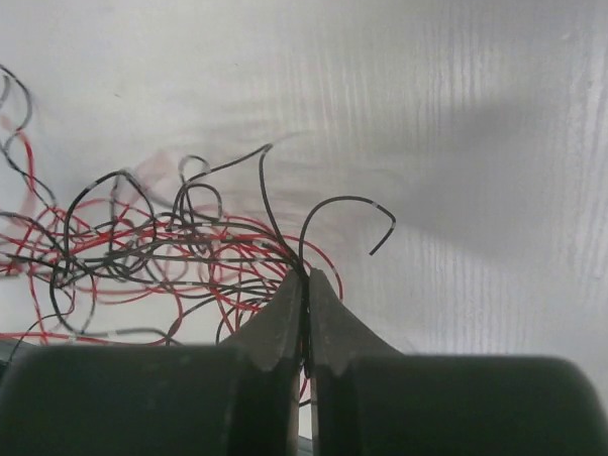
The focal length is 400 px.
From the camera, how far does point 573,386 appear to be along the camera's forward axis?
32 millimetres

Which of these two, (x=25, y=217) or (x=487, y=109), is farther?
(x=25, y=217)

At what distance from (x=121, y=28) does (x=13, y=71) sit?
0.374 feet

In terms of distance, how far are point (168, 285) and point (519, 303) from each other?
21.7cm

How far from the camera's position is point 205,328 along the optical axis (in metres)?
0.27

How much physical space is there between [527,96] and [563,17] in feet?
0.09

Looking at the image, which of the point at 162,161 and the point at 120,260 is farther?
the point at 120,260

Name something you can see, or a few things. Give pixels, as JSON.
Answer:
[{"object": "cables", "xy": [145, 258]}]

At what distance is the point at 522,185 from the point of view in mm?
164

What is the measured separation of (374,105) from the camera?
0.592 feet

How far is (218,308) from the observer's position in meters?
0.26

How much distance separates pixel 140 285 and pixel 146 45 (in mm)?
161

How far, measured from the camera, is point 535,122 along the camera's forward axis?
156 mm

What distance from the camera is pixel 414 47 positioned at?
0.17 m

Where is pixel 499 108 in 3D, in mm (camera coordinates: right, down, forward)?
(80, -49, 160)

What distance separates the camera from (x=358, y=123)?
0.610 ft

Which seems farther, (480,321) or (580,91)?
(480,321)

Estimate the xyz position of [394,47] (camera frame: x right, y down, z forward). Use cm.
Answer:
(3.9, -7.8, 17.0)
